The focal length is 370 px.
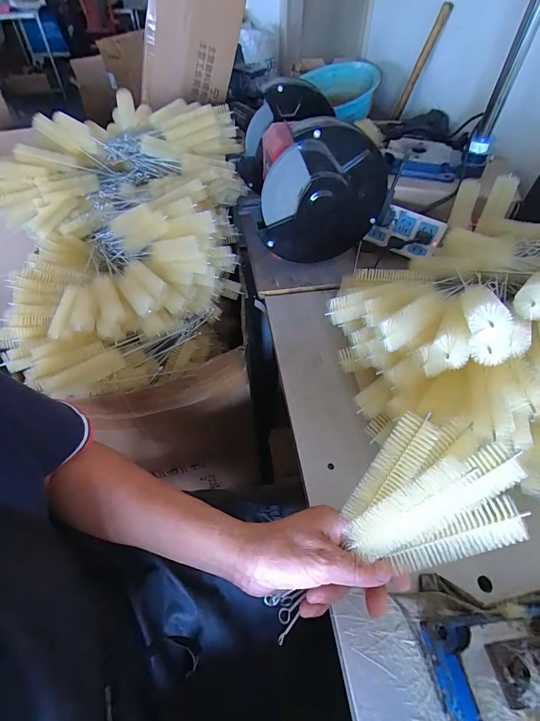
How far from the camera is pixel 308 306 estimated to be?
0.65m

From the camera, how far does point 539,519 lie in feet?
1.43

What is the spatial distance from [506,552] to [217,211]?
2.250ft

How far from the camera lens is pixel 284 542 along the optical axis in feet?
1.02

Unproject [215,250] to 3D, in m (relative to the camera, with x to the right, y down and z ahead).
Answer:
(-0.094, -0.188, 0.626)

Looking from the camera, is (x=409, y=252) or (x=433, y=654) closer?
(x=433, y=654)

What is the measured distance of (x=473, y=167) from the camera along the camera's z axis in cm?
76.4

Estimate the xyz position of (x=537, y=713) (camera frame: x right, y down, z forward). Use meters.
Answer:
(0.199, 0.263, 0.280)

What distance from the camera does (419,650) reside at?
1.102ft

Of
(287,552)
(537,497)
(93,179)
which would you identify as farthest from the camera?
(93,179)

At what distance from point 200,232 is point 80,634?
51.2 cm

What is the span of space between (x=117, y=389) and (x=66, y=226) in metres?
0.40

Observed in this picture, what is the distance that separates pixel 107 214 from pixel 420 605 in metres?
0.81

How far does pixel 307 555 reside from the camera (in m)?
0.30

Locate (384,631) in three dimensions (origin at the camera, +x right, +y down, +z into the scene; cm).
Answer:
(10.6, 25.2, 34.6)

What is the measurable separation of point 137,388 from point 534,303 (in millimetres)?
529

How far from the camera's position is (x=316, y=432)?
18.99 inches

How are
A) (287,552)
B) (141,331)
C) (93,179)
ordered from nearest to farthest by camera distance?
1. (287,552)
2. (141,331)
3. (93,179)

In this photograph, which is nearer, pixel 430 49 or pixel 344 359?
pixel 344 359

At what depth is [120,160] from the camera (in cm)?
76.9

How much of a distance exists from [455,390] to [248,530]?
0.26 metres

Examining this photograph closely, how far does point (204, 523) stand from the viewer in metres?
0.33

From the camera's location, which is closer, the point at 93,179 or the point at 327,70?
the point at 93,179
